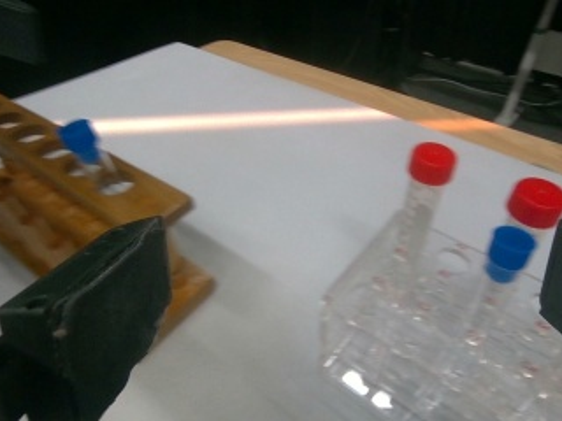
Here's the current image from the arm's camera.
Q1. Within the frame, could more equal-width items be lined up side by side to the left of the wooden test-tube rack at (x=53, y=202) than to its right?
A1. no

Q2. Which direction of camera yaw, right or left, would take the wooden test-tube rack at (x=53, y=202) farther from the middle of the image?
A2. right

